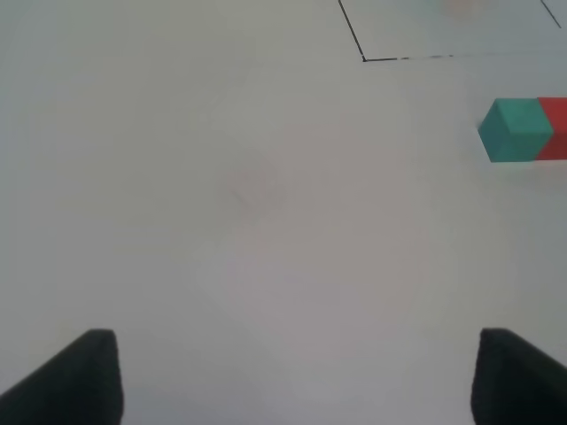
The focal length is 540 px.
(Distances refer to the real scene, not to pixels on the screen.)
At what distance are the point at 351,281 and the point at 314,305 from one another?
0.035m

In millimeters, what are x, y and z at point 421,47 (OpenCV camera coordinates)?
(139, -176, 565)

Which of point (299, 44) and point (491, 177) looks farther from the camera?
point (299, 44)

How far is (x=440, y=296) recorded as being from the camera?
39.5 cm

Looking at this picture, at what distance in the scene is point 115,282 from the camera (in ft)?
1.228

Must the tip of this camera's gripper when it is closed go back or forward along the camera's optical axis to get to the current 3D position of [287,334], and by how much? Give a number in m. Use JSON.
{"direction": "forward", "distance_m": 0.241}

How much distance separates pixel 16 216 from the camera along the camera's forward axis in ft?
1.303

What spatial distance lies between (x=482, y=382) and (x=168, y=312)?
27.8 cm

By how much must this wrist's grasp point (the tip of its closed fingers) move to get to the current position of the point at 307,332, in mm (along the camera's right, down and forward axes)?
(10, 50, 243)

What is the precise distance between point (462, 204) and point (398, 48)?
0.201 m

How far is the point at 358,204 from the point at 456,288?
9.9 centimetres

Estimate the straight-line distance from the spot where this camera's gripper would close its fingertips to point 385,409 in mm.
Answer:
244

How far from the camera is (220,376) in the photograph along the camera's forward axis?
1.124 ft

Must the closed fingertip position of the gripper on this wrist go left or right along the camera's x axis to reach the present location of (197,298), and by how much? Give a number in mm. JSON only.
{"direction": "left", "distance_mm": 67}

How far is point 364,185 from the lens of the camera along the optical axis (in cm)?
44.9

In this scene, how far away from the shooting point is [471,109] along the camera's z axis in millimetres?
516

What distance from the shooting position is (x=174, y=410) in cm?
32.7

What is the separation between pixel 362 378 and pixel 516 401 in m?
0.259

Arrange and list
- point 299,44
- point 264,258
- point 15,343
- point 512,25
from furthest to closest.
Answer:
point 512,25
point 299,44
point 264,258
point 15,343

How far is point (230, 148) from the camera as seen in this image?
458 millimetres

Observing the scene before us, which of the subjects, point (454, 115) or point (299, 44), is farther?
point (299, 44)

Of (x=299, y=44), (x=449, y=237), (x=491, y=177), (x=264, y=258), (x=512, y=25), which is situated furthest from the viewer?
(x=512, y=25)

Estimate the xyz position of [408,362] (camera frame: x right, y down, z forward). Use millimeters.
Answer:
(81, 98, 362)

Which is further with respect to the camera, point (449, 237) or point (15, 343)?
point (449, 237)

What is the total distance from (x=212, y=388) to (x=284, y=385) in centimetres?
4.6

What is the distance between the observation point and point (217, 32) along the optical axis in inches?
21.46

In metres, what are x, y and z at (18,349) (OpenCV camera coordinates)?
(-0.169, 0.083, 0.339)
